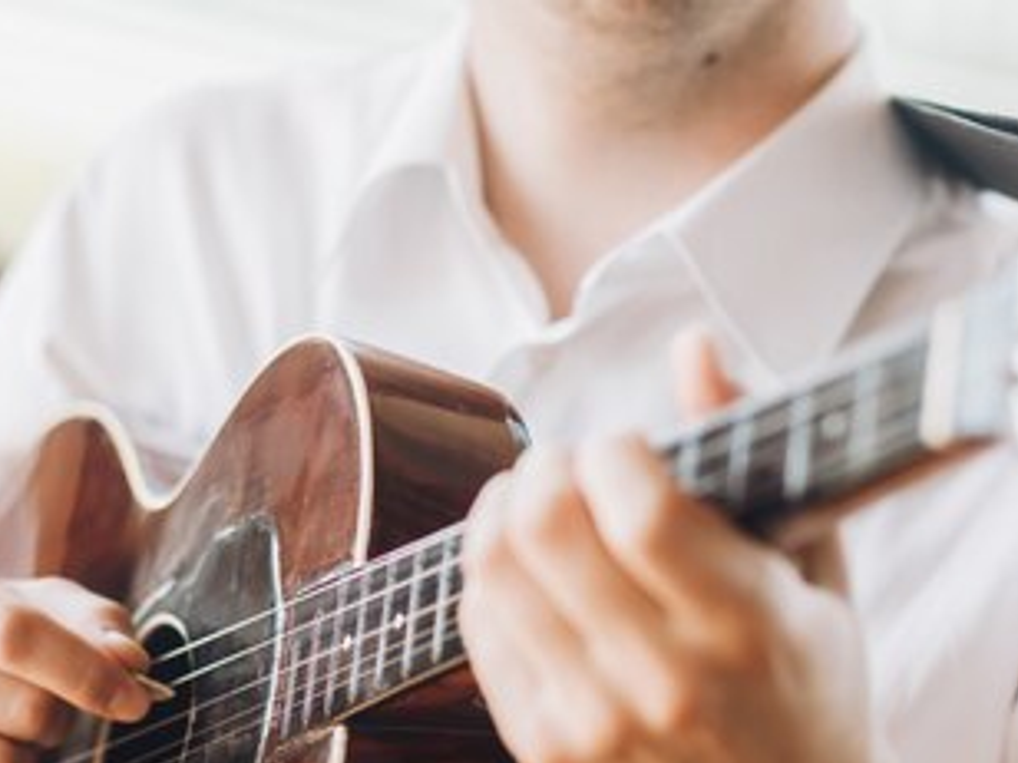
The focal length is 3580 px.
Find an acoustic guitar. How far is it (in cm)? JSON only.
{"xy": [375, 705], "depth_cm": 103.1}
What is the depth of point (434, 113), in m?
1.25
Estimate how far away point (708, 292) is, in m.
1.17
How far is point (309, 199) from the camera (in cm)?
128.4
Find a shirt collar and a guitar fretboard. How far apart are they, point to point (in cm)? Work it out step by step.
Shirt collar: at (732, 226), depth ≈ 117.5 cm
Guitar fretboard: at (708, 464), depth ≈ 90.4 cm
Gap across the image ≈ 9.6 cm
Depth gap = 117.5 - 90.4 = 27.1 cm
Straight-line distance = √(gap across the image² + depth gap²) = √(9.6² + 27.1²) = 28.8 cm
